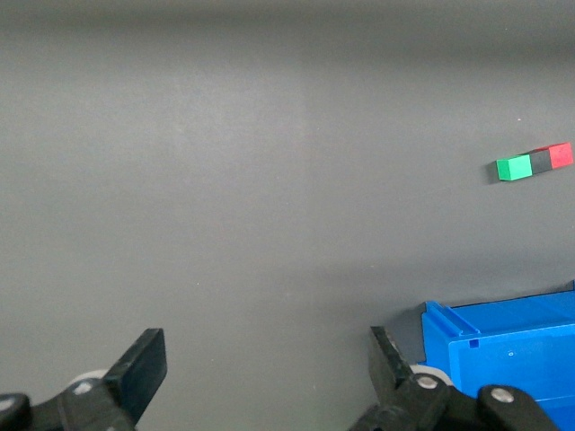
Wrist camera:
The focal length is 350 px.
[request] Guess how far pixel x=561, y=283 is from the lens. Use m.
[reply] 0.62 m
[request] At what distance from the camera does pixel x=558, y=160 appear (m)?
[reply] 0.58 m
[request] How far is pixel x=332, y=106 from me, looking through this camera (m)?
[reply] 0.59 m
